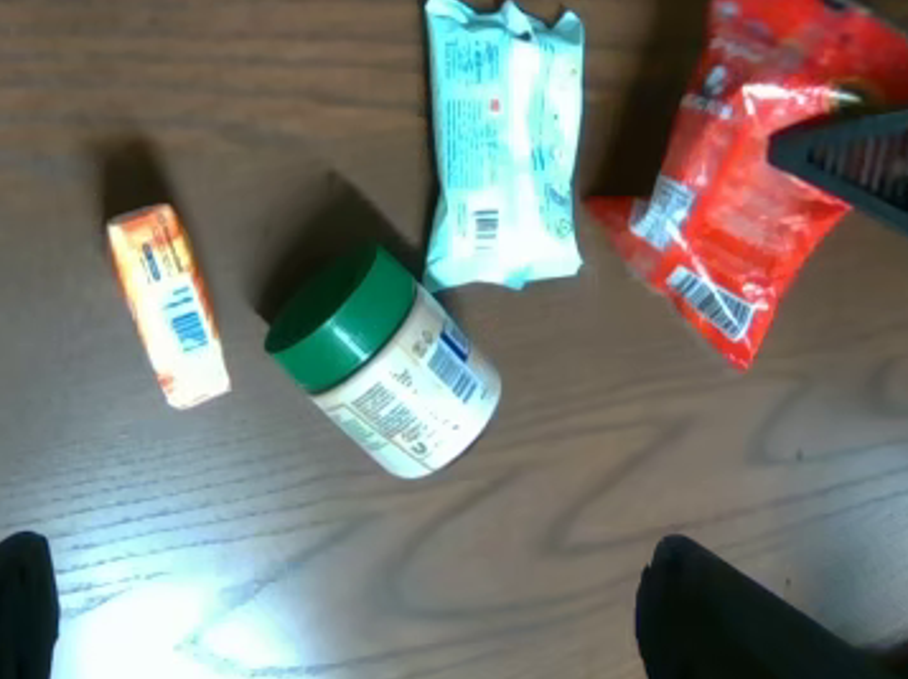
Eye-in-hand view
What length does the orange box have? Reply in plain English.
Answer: About 7.5 cm, I think.
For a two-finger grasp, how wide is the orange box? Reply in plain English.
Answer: About 2.7 cm, judging by the image.
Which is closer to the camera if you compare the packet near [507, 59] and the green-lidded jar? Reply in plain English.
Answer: Should be the green-lidded jar.
